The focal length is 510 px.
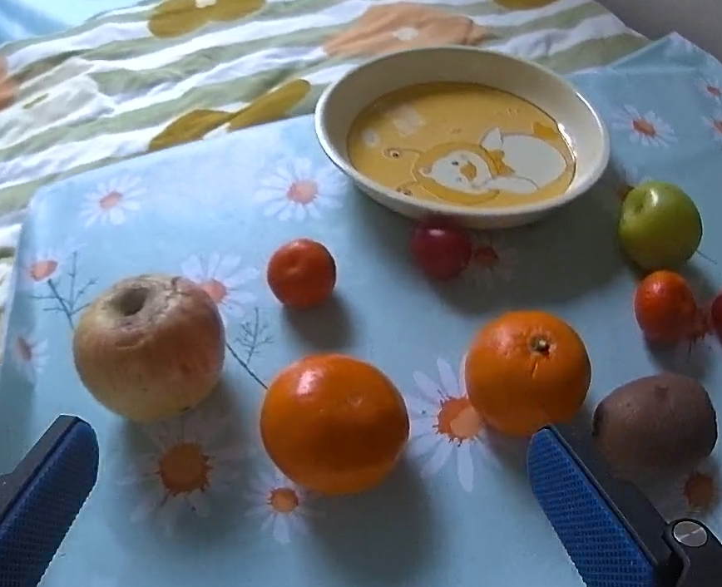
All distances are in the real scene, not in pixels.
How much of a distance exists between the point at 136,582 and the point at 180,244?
0.675 ft

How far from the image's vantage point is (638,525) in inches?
2.89

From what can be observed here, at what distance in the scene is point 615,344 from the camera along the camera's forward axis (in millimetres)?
253

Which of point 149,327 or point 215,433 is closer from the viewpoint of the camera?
point 149,327

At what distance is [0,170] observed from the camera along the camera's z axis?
69.8 cm

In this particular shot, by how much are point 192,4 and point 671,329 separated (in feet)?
3.656

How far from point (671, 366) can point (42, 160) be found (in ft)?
2.826

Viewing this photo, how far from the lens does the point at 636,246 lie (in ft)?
0.870

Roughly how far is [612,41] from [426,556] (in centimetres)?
89.5

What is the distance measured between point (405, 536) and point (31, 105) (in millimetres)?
998

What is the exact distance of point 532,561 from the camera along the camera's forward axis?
0.627 feet

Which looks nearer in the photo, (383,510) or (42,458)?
(42,458)

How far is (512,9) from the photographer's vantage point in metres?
0.898

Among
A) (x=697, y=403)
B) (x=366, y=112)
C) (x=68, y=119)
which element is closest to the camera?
(x=697, y=403)

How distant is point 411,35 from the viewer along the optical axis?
2.700ft

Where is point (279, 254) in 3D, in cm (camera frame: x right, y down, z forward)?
(-4.2, -2.1, 26.4)

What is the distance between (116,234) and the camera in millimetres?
322

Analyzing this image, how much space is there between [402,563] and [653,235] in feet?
0.702

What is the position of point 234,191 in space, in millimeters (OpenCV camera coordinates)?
(-86, -70, 340)

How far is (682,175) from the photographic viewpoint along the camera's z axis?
333 millimetres

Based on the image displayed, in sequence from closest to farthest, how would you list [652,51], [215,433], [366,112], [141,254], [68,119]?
[215,433] < [141,254] < [366,112] < [652,51] < [68,119]

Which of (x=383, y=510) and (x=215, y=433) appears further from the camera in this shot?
(x=215, y=433)

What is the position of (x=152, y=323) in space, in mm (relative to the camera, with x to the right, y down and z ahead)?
(-87, 13, 202)
